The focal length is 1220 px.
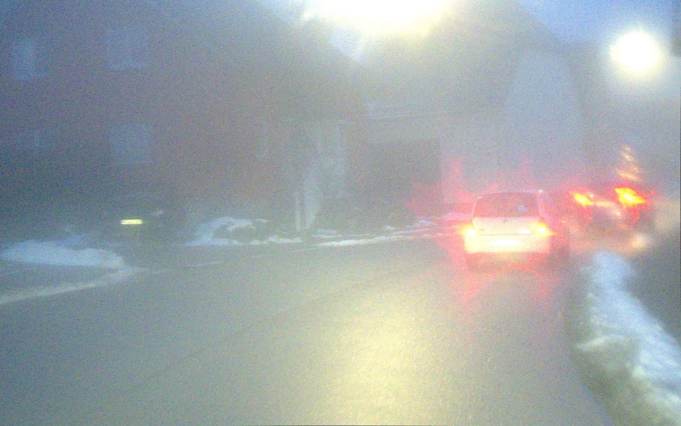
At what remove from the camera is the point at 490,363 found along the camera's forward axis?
10.5 metres

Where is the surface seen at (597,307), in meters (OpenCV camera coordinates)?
(3.12, 1.18, 14.60)

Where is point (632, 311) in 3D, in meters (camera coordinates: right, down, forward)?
(3.36, 1.16, 13.86)

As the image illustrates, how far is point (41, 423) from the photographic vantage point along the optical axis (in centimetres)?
789

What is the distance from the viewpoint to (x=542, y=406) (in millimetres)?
9082

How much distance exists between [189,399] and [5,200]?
898 inches

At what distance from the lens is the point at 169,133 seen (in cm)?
3588

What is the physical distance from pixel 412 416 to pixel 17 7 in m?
32.0

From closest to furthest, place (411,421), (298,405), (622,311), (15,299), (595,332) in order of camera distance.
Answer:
1. (411,421)
2. (298,405)
3. (595,332)
4. (622,311)
5. (15,299)

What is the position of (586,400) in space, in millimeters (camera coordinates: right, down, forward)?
(1819, 1394, 8912)

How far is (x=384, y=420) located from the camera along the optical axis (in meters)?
8.08

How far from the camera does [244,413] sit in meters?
8.28

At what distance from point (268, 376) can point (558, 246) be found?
39.4 ft

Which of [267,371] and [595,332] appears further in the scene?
[595,332]

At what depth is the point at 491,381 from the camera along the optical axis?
387 inches

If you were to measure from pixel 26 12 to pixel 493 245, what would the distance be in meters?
21.7

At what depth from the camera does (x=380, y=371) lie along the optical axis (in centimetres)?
1011

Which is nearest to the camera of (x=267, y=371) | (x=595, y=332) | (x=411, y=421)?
(x=411, y=421)

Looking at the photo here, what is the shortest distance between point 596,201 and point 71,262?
54.3 ft

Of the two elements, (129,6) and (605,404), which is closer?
(605,404)

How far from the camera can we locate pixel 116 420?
7.95 meters

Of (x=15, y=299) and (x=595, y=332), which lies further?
(x=15, y=299)

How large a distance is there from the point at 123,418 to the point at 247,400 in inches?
40.7
